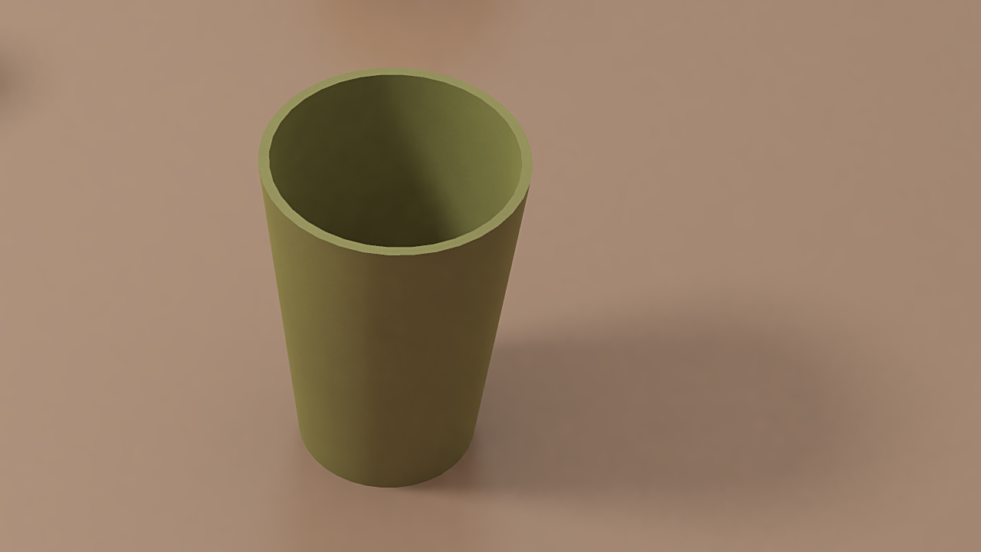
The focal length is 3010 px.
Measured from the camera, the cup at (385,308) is 83.0 centimetres away.
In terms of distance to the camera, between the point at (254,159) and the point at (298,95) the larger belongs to the point at (254,159).
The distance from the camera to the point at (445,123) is 87.1 centimetres.
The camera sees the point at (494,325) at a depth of 86.8 centimetres.
